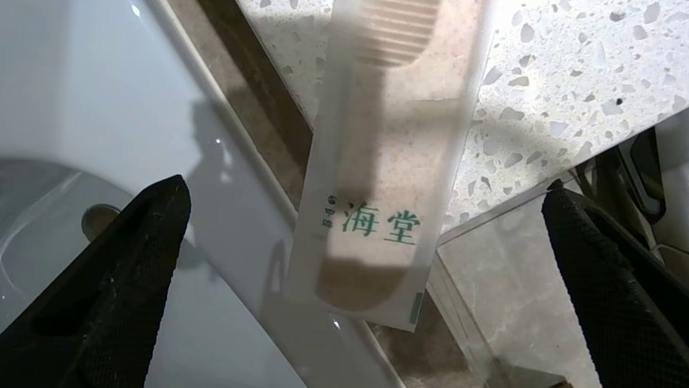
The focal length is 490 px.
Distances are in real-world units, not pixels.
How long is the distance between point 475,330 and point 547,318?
0.17 metres

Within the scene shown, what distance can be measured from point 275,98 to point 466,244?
2.568 feet

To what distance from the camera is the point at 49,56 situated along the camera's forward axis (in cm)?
33.6

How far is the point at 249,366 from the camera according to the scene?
886 mm

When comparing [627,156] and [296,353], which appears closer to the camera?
[296,353]

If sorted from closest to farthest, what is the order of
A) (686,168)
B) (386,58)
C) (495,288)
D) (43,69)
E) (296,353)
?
(386,58) → (43,69) → (296,353) → (686,168) → (495,288)

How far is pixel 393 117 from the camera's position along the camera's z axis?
0.402 ft

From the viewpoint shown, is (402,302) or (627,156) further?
(627,156)

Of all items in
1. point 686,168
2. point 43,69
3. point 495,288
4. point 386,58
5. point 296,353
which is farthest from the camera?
point 495,288

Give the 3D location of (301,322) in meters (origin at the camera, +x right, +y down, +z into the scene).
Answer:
(-0.036, 0.108, 0.402)

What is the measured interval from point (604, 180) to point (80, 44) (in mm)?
890

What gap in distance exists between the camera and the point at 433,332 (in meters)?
0.43

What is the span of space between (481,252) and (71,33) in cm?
91.0

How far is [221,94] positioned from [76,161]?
12.1cm

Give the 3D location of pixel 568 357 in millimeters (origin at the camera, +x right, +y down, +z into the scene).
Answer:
(532, 389, 1139)

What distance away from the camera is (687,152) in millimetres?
734

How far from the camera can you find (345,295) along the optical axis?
5.34 inches

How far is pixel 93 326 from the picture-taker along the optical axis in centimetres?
7.5

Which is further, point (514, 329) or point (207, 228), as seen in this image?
point (514, 329)

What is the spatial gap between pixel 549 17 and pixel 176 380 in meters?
0.95

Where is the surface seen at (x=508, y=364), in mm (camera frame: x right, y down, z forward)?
(391, 406, 1140)

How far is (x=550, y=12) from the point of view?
11.6cm

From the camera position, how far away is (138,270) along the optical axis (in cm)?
9.0
